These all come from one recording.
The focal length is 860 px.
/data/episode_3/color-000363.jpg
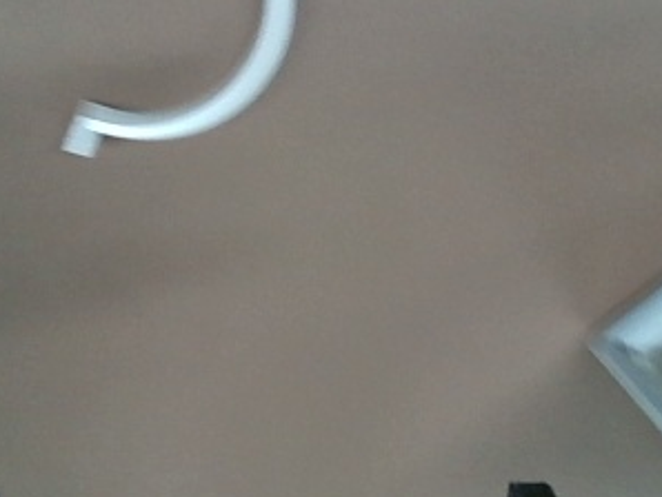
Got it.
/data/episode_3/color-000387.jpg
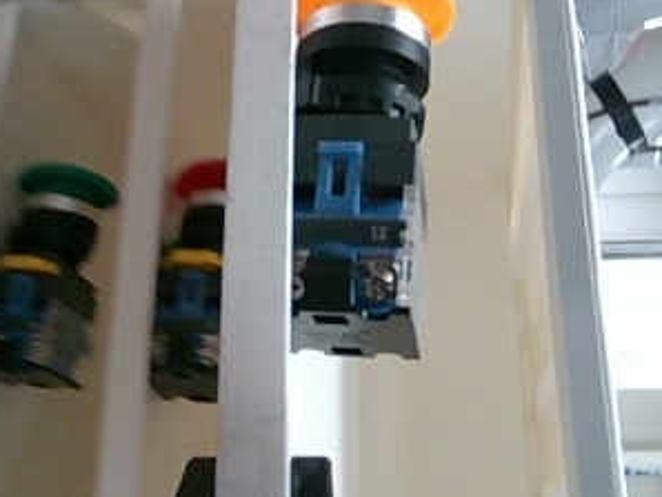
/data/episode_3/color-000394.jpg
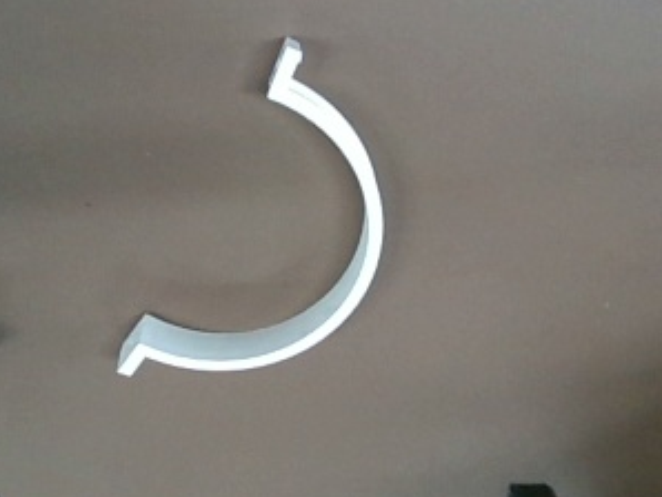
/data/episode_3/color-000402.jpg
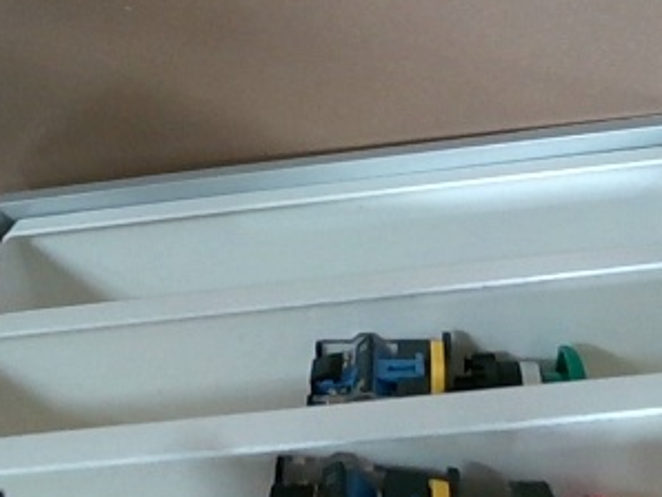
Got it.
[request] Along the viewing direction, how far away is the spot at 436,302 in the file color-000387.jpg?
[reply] ~31.4 centimetres
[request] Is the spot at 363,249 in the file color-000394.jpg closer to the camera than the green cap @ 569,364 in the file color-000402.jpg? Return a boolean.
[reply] False
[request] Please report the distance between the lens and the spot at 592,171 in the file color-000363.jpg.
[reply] ~54.8 centimetres
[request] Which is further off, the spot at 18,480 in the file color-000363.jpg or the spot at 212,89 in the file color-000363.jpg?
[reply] The spot at 18,480 in the file color-000363.jpg
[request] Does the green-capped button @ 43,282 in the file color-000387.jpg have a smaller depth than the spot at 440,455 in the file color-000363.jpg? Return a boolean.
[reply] True
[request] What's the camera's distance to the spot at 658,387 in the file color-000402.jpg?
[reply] ~18.5 centimetres
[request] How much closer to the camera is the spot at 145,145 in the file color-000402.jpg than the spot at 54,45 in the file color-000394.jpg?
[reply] 6.5 centimetres
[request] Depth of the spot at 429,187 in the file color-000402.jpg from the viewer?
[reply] ~30.9 centimetres
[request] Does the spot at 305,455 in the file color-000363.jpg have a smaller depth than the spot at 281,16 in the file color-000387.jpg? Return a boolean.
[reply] False
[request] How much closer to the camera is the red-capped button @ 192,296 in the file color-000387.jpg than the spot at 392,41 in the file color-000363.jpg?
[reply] 22.8 centimetres
